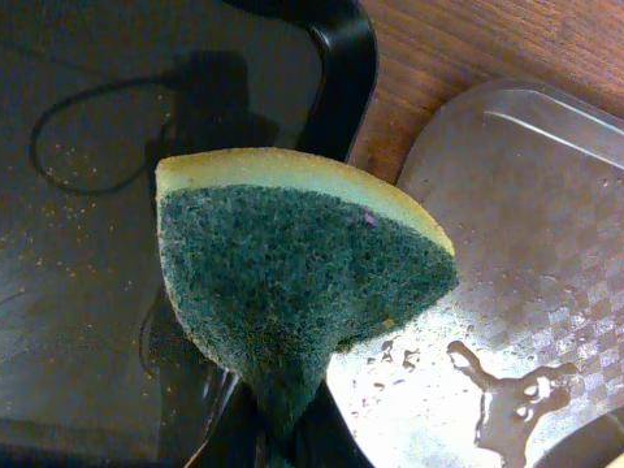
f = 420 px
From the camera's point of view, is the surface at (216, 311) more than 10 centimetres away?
nope

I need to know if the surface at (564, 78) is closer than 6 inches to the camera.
nope

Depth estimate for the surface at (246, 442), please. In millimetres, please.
60 millimetres

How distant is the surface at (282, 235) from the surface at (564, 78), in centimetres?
19.2 centimetres

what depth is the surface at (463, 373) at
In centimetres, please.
24.8 centimetres

